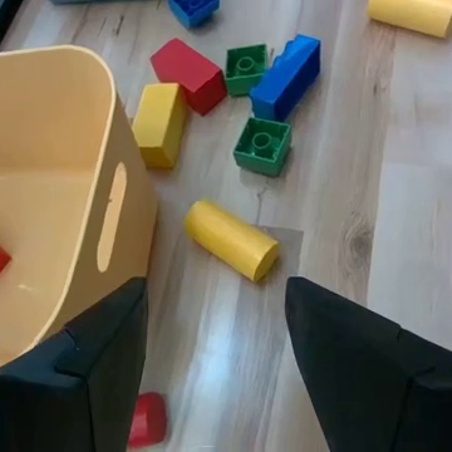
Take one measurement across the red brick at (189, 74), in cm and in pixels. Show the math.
Actual size ≈ 6.9 cm
Opposite edges: (160, 48), (219, 100)
Apparent size = √((219 - 160)² + (100 - 48)²) = 79 px
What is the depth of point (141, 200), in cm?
26.7
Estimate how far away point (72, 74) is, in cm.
25.0
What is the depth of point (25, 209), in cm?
35.1
